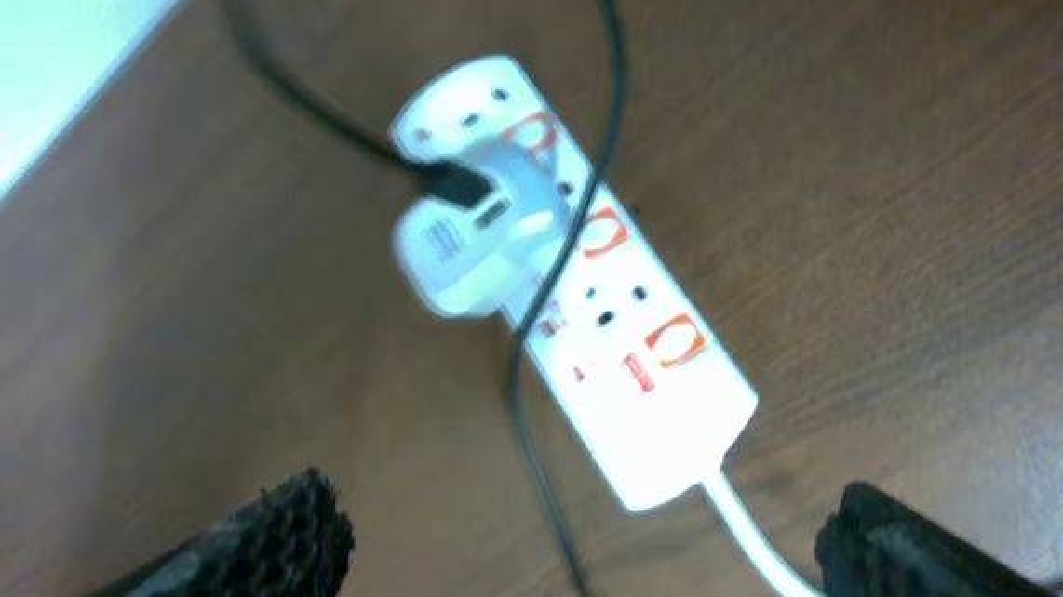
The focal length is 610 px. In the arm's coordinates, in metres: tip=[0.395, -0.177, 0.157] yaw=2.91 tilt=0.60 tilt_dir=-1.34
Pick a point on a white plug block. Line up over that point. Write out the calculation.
White plug block: at (656, 397)
Where the gripper would land: (702, 415)
Gap right in the image ≈ -0.017 m
Gap up in the image ≈ 0.007 m
Image right, in the arm's axes = (cos(yaw), sin(yaw)) = (cos(2.91), sin(2.91)) = (-0.973, 0.230)
Image up, in the arm's axes = (-sin(yaw), cos(yaw)) = (-0.230, -0.973)
Move = gap right × image right + gap up × image up = -0.017 × (-0.973, 0.230) + 0.007 × (-0.230, -0.973) = (0.015, -0.011) m
Goal = tip + move = (0.395, -0.177) + (0.015, -0.011) = (0.410, -0.188) m
Length of the move = √(0.015² + (-0.011)²) = 0.019 m
Lined up to begin with (within 0.02 m)? 0.019 < 0.02, so yes
